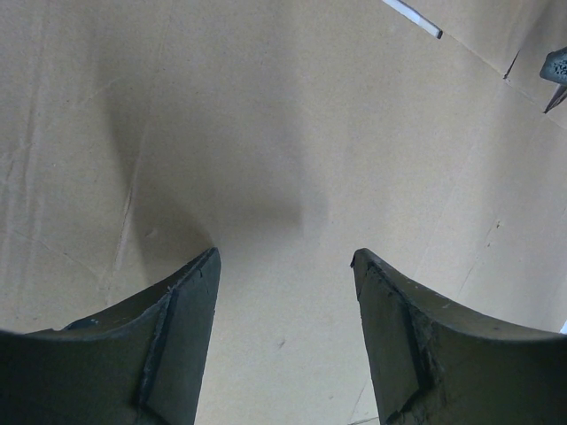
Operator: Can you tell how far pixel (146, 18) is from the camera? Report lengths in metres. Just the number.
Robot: 0.110
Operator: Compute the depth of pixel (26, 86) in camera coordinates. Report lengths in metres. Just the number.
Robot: 0.102
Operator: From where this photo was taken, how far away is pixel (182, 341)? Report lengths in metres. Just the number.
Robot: 0.100
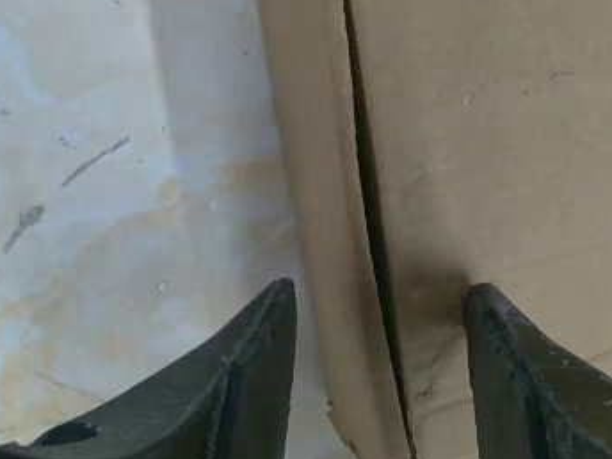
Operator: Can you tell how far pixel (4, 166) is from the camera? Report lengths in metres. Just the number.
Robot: 0.174
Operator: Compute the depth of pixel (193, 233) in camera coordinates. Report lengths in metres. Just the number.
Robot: 0.188
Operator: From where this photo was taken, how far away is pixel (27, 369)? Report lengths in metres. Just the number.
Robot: 0.184
